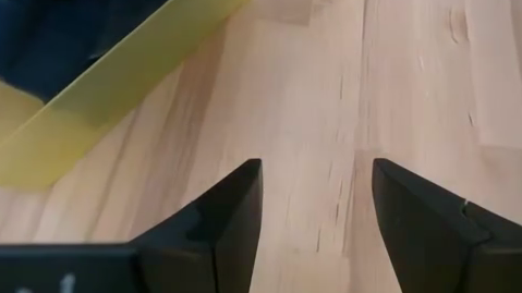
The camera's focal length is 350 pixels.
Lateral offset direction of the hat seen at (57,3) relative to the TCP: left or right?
left

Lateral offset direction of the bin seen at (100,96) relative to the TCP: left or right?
left

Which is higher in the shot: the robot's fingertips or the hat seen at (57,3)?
the hat seen at (57,3)

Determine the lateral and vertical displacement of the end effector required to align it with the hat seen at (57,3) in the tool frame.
13.9 cm to the left, 4.8 cm up

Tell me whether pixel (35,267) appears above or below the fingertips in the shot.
below

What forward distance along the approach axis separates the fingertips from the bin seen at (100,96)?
11.2 cm

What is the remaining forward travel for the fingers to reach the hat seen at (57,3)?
10.7 cm

